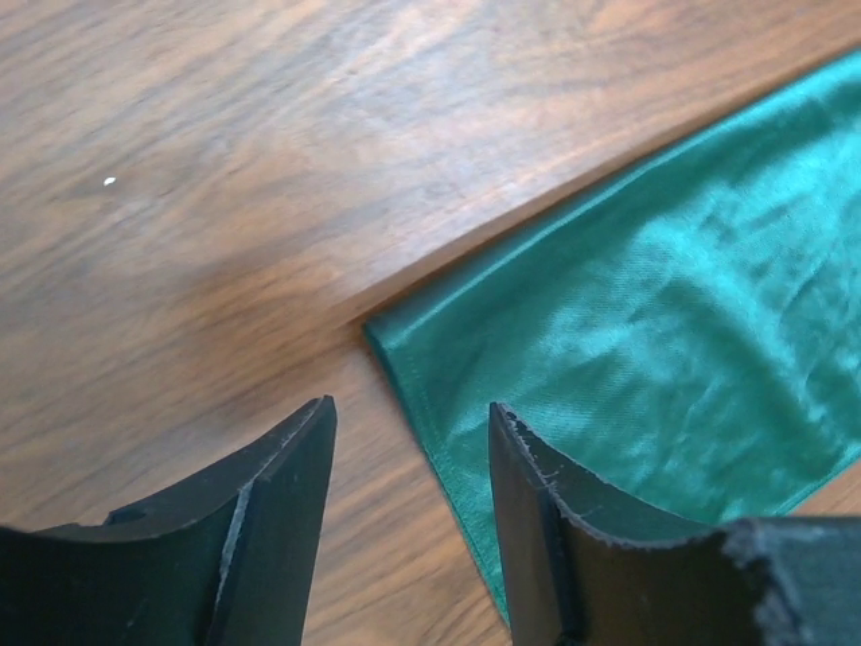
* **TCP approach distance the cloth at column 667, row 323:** 3.5 inches
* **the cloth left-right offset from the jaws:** 4.7 inches to the right
